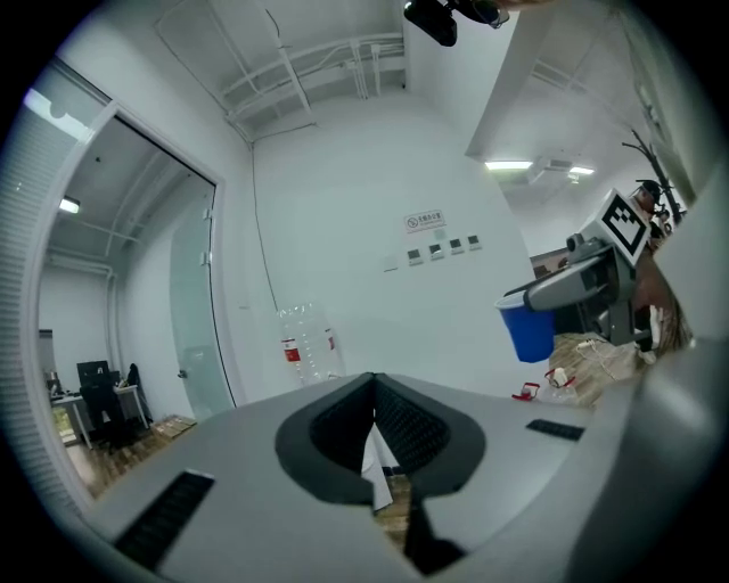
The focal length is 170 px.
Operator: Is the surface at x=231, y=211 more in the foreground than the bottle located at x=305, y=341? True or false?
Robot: false
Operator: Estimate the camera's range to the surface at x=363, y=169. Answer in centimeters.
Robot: 108.7 cm
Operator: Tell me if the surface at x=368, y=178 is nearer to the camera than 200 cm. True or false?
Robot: true
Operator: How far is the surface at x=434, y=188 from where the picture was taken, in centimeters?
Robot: 102.3 cm
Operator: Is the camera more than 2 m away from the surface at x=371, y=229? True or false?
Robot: false
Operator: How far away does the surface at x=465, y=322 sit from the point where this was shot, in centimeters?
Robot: 93.3 cm
